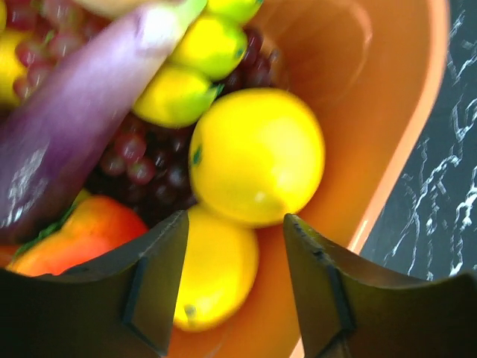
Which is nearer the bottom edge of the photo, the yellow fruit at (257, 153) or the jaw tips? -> The jaw tips.
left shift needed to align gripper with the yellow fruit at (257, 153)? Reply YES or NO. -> NO.
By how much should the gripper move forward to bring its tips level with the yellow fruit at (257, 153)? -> About 19mm.
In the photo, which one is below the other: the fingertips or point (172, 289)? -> Point (172, 289).
